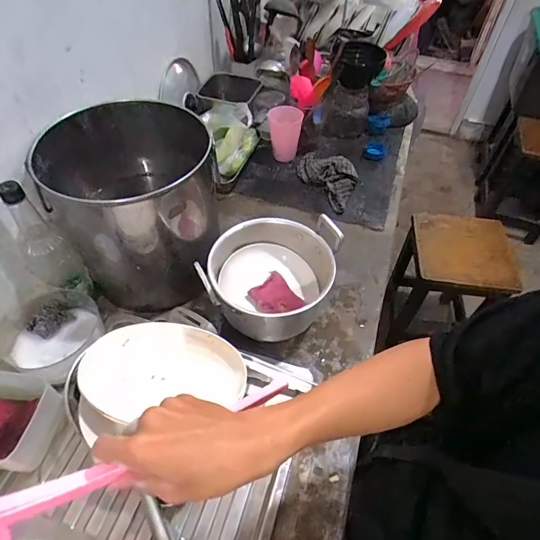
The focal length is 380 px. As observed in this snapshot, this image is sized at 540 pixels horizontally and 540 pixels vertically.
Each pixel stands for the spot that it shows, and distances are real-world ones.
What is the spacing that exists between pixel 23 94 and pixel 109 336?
377mm

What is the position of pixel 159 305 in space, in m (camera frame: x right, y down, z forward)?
(-0.208, 0.066, 0.718)

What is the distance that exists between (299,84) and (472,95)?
1.62 meters

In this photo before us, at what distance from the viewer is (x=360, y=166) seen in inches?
37.85

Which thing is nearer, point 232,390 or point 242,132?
point 232,390

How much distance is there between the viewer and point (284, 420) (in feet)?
1.06

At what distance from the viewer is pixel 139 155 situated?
725 mm

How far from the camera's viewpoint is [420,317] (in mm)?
1542

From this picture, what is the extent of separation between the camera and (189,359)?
576mm

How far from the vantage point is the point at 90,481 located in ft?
1.02

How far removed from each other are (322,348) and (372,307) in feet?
0.44

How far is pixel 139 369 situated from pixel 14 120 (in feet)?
1.32

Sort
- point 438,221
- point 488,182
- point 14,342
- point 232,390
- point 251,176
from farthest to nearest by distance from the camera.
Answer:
point 488,182, point 438,221, point 251,176, point 14,342, point 232,390

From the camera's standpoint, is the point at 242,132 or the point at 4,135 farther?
the point at 242,132

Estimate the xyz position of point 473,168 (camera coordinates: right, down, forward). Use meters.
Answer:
(1.123, -0.561, 2.100)

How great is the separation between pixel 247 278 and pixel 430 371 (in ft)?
1.35

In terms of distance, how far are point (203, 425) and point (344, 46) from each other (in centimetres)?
89.3

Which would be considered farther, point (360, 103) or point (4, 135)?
point (360, 103)

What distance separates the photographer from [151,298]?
70.6 cm

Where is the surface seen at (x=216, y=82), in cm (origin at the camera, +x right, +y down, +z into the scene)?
(-14.8, -51.5, 104.7)

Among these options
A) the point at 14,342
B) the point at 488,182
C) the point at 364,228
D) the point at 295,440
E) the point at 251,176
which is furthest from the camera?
the point at 488,182

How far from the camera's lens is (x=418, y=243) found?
48.46 inches

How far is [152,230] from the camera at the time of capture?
0.60 m
